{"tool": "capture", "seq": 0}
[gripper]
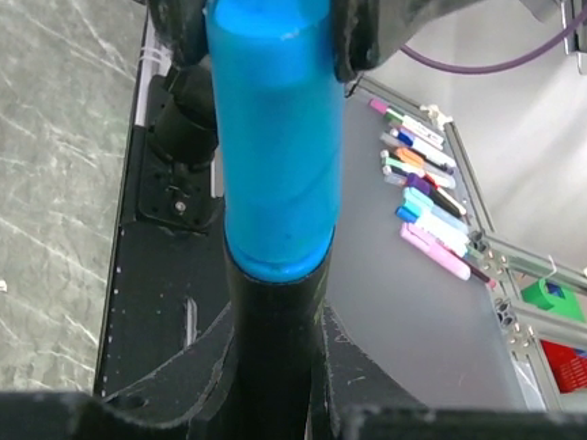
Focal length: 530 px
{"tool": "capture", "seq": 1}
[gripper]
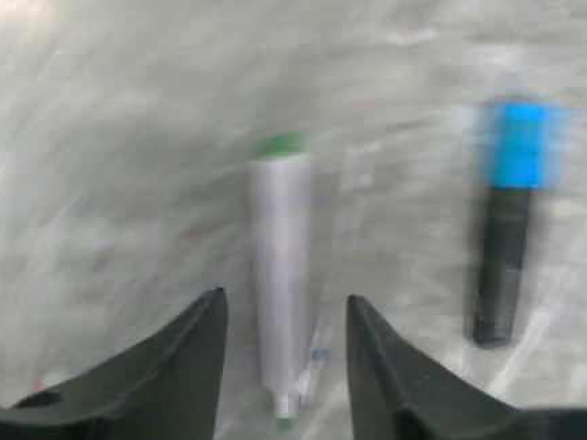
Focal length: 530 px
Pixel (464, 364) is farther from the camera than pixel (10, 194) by 83 millimeters.
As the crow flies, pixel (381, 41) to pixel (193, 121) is 72 millimeters.
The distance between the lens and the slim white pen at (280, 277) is 192 millimeters.
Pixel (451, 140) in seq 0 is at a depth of 966 millimeters.
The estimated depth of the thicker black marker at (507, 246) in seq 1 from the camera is 213 millimeters.
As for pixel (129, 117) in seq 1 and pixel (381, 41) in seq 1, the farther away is pixel (381, 41) in seq 1.
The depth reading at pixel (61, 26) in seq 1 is 150 millimeters.
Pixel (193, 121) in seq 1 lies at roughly 169 millimeters from the camera.
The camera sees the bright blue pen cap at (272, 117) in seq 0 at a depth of 60 millimeters.
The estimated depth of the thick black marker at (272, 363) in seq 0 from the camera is 95 millimeters.
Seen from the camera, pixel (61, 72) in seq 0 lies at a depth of 531 millimeters.
